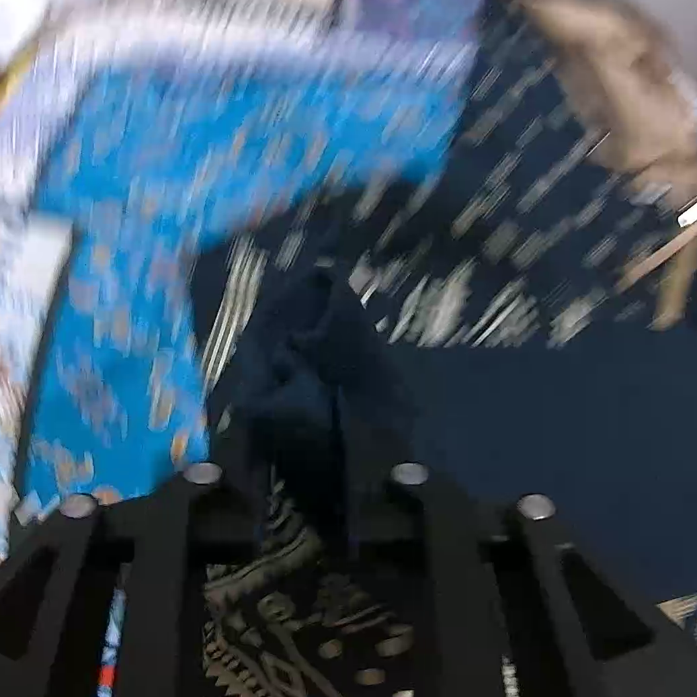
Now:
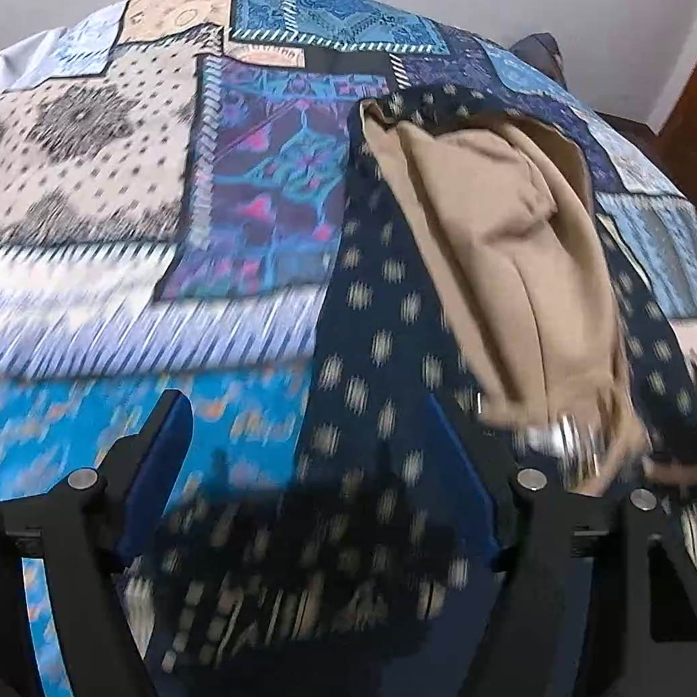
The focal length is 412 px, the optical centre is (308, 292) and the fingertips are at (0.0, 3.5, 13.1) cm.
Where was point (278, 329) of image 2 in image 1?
[432, 68]
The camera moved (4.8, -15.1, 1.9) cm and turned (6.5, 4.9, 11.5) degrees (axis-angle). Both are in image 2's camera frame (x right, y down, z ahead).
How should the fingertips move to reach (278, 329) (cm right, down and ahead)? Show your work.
Match in image 1: (432, 68)
Lens distortion: too large to triangulate
Depth by eye ≈ 22.5 cm
Right of the camera = (x − centre x) × depth / focal length = (278 − 308) × 22.5 / 412 = -1.6 cm
Down from the camera = (y − centre y) × depth / focal length = (329 − 292) × 22.5 / 412 = 2.0 cm
From the fingertips = (right, down, depth) − fingertips = (-1.6, 2.0, 22.5) − (0.0, 3.5, 13.1) = (-1.6, -1.5, 9.4) cm
Between the fingers? no
